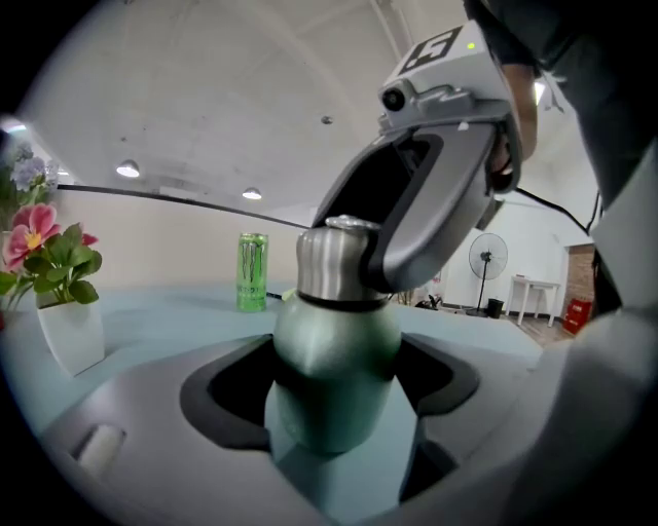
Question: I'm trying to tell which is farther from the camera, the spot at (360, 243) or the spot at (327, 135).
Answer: The spot at (327, 135) lies farther out.

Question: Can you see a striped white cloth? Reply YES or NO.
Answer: NO

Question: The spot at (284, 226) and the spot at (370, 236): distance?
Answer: About 26.8 inches, straight-line.

